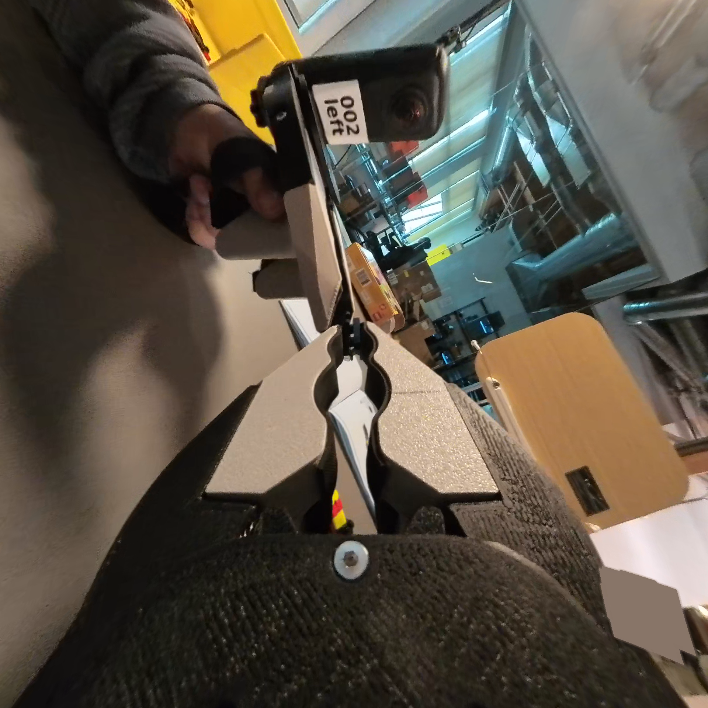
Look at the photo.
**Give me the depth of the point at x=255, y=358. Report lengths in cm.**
about 22.8 centimetres

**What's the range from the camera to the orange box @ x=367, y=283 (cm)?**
about 57.1 centimetres

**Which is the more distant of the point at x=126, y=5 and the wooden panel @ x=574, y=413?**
the wooden panel @ x=574, y=413

